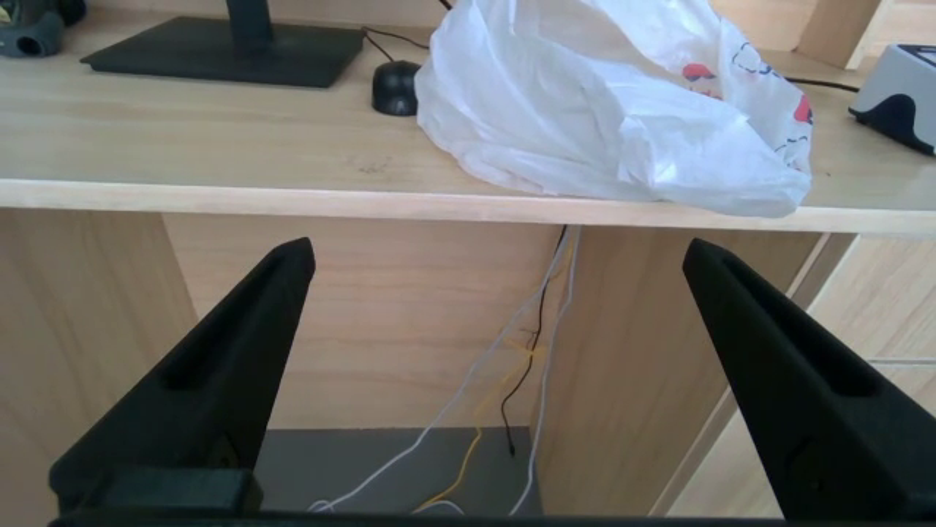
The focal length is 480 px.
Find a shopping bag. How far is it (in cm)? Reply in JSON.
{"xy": [613, 101], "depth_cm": 22.0}
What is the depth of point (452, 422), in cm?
109.8
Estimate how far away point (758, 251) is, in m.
0.423
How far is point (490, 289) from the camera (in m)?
0.887
